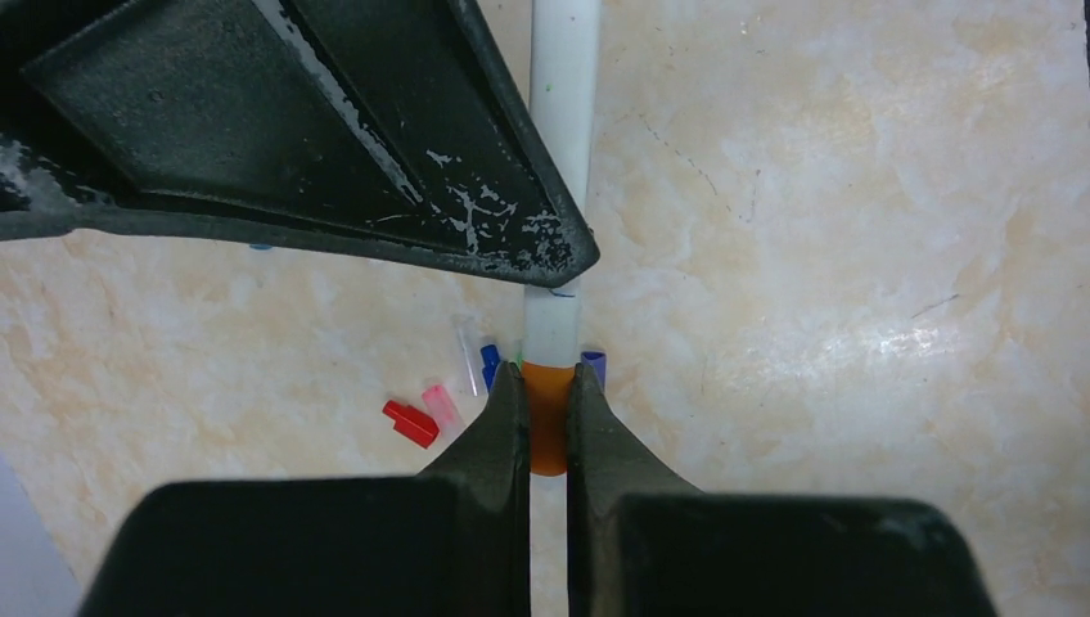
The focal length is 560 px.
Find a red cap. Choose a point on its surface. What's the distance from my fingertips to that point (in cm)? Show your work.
Where the fingertips would meet: at (554, 380), depth ~ 14.9 cm
Red cap: at (414, 423), depth ~ 31.2 cm
Forward = object depth - fingertip depth = 31.2 - 14.9 = 16.3 cm
Right of the fingertips ~ -7.9 cm
Down from the fingertips ~ 4.6 cm
Total distance = sqrt(forward**2 + right**2 + down**2) = sqrt(16.3**2 + (-7.9)**2 + 4.6**2) = 18.7 cm
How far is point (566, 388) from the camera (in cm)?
12.6
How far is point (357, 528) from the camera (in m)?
0.032
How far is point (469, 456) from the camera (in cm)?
8.5
